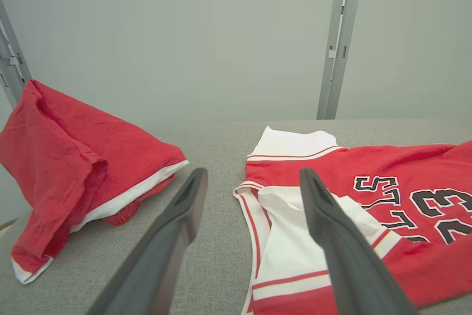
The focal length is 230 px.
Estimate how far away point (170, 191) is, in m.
0.313
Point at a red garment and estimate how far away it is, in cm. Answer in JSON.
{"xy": [87, 164], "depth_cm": 21.9}
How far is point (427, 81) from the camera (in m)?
0.807
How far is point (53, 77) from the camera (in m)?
0.730
